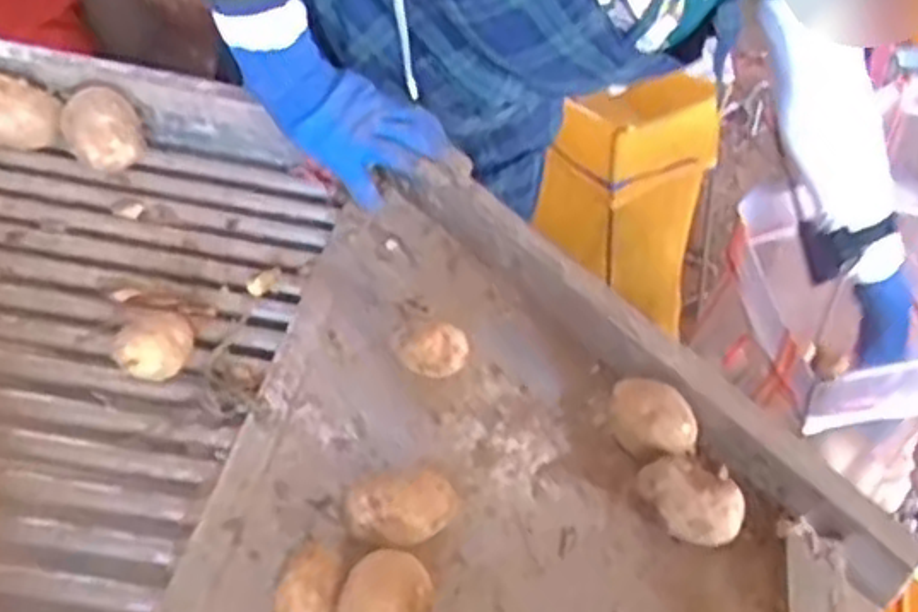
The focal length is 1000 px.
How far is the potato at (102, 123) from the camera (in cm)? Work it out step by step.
Endpoints: (102, 84), (102, 172)
True size ≈ 7.3 cm
Size in pixels = 172 - 84 = 88 px
Depth = focal length * true size / size in pixels = 1000 * 7.3 / 88 = 83.0 cm
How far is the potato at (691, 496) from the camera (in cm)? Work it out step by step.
Endpoints: (640, 497), (744, 497)
True size ≈ 6.9 cm
Size in pixels = 744 - 640 = 104 px
Depth = focal length * true size / size in pixels = 1000 * 6.9 / 104 = 66.3 cm
